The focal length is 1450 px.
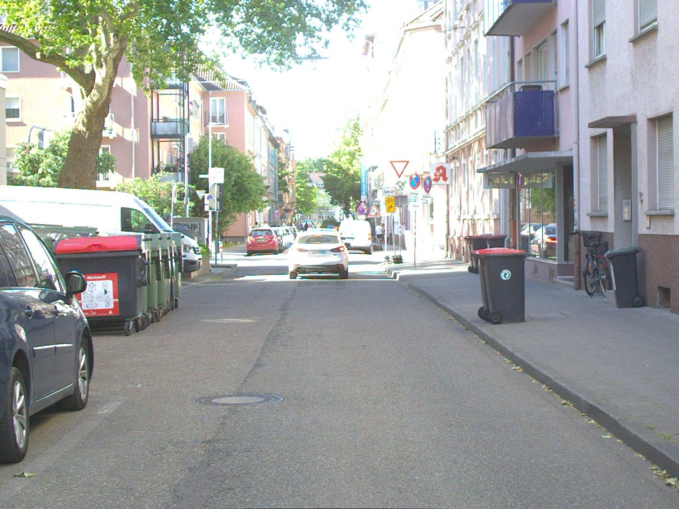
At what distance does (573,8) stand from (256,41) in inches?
1007

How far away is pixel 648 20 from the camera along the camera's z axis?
2308 cm

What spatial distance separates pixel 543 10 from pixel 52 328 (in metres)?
23.2

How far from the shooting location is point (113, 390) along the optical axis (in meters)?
13.6

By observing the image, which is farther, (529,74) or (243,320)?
(529,74)

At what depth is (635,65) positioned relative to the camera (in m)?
24.0

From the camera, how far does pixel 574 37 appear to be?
98.8ft

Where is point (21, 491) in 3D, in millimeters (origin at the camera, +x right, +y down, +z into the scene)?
(-1866, 1387, 8531)

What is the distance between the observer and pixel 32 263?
10486 millimetres

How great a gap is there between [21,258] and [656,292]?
1451 cm

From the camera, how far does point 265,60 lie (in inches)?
2155

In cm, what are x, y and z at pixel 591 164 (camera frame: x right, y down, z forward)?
(487, -173, 2812)

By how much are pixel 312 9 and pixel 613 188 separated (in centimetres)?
2496

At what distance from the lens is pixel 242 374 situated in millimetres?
14757

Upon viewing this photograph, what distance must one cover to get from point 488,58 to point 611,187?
2126cm

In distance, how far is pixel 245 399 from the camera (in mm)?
12774

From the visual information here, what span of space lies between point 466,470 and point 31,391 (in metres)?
2.89

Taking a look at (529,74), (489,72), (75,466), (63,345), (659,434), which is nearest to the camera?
(75,466)

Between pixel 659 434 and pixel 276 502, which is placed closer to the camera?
pixel 276 502

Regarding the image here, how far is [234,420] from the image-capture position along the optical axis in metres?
11.4

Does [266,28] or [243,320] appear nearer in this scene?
[243,320]

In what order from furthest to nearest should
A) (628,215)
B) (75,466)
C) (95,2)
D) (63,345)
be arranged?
(95,2) → (628,215) → (63,345) → (75,466)

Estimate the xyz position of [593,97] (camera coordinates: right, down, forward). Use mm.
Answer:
(4877, -2989, 27958)
